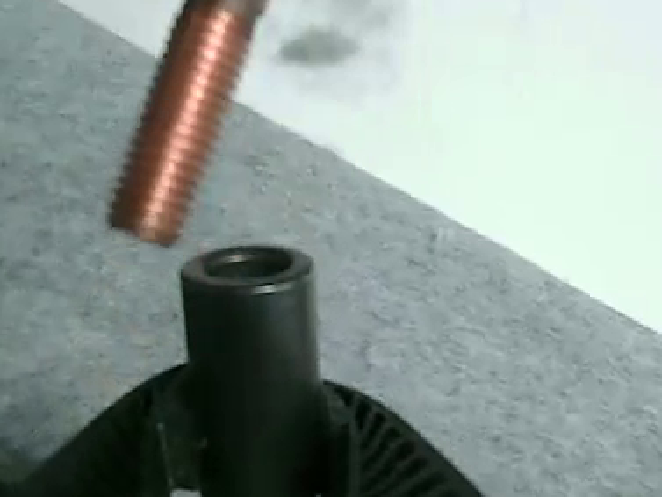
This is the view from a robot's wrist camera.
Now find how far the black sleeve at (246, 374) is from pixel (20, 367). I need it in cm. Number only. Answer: 17.5
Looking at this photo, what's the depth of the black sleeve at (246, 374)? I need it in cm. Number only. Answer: 10.8
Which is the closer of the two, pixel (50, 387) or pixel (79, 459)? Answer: pixel (79, 459)
